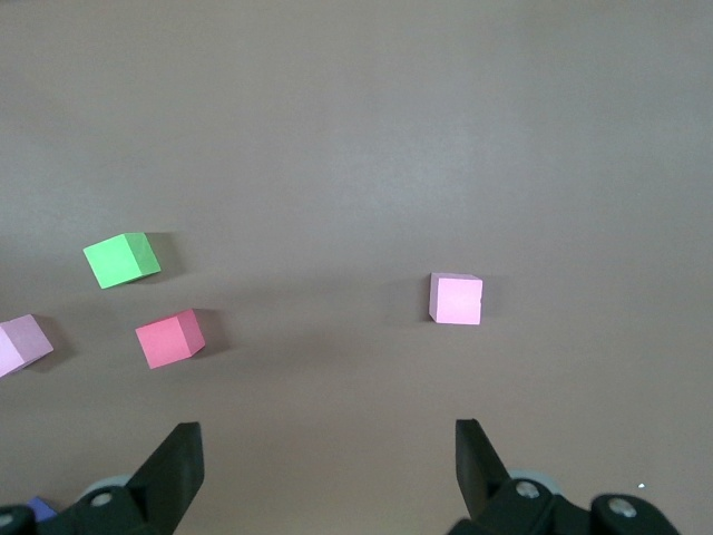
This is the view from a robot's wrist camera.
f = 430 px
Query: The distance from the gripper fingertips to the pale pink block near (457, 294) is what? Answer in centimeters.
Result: 43.5 centimetres.
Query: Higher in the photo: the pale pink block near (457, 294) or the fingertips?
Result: The pale pink block near (457, 294).
